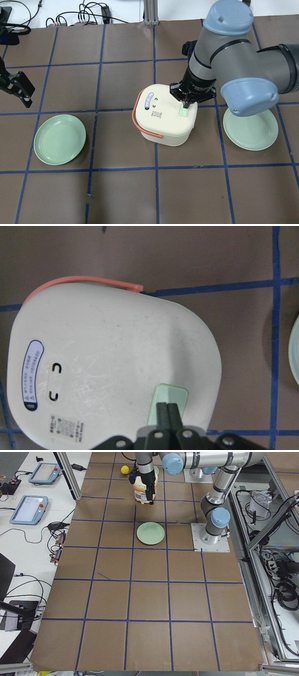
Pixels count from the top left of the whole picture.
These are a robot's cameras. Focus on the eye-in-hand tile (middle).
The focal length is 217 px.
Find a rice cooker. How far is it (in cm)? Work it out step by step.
Position in the image: (117, 365)
Edges: (7, 363), (221, 363)
Size in pixels = 221 - 7 = 214 px
True size ≈ 17.8 cm
Depth = focal length · true size / size in pixels = 217 · 17.8 / 214 = 18.0 cm
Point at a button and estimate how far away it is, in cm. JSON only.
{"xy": [175, 394], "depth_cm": 16.5}
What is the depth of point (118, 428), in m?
0.175
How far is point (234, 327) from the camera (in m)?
0.327
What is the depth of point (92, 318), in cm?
16.6
